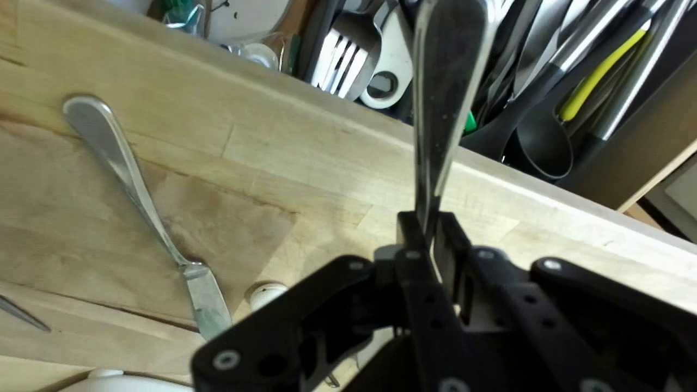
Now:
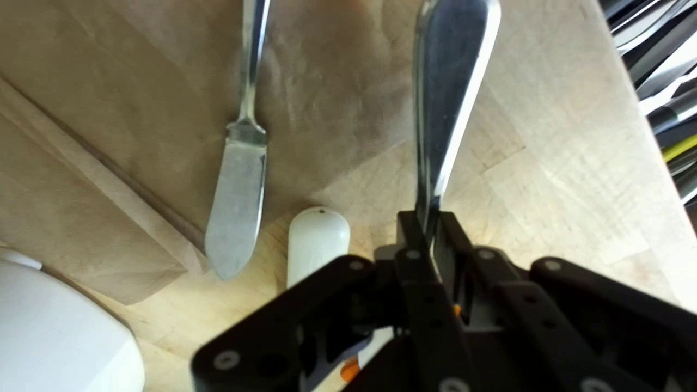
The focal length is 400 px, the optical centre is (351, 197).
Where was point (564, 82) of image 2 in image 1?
[366, 166]
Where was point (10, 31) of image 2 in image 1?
[38, 272]
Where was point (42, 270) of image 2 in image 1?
[125, 374]
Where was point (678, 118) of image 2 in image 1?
[567, 65]
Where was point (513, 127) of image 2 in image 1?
[354, 199]
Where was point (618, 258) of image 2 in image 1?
[502, 235]
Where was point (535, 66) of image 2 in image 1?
[339, 167]
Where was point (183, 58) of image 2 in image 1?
[131, 248]
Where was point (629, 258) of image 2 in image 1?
[510, 232]
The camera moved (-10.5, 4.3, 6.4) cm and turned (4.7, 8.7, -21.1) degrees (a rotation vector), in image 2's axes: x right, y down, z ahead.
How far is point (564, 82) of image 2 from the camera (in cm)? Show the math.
Match in image 1: (366, 166)
Lens distortion: small
With the camera's turn undone = (366, 166) rotated by (-4.7, -8.7, 21.1) degrees = (311, 195)
Disparity in x = 311 - 564 = -253 px
Pixels from centre = 311 - 351 = -40 px
Depth = (focal length * move right - pixels from centre * move ahead) / disparity = (400 * (-10.5) - (-40) * 6.4) / (-253) = (-4200 - (-256)) / (-253) = -3944 / (-253) = 15.6 cm
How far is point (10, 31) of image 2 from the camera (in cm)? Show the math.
Match in image 1: (38, 272)
Lens distortion: small
With the camera's turn undone = (38, 272) rotated by (-4.7, -8.7, 21.1) degrees = (-90, 170)
Disparity in y = 170 - 31 = 139 px
Pixels from centre = 170 - 197 = -27 px
Depth = (focal length * move down - pixels from centre * move ahead) / disparity = (400 * 4.3 - (-27) * 6.4) / 139 = (1720 - (-172.8)) / 139 = 1892.8 / 139 = 13.6 cm
